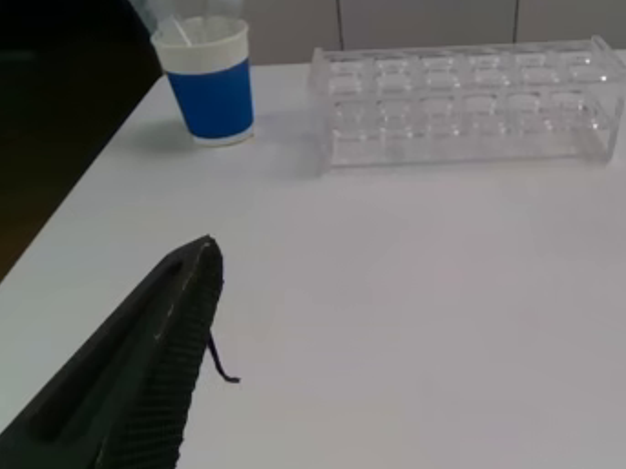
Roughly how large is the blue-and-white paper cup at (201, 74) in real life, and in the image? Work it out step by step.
True size ~ 10.7 cm
Endpoints: (198, 18), (207, 145)
Size in the image = sqrt((207 - 198)**2 + (145 - 18)**2) = 127 px
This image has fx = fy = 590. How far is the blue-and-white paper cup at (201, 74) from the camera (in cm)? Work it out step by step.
Distance = focal length * true size / size in the image = 590 * 10.7 / 127 = 49.7 cm
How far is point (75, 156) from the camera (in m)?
2.16
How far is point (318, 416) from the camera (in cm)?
29.9
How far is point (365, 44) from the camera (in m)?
1.33
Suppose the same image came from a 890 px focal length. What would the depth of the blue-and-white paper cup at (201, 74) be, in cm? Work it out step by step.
Distance = focal length * true size / size in the image = 890 * 10.7 / 127 = 75.0 cm
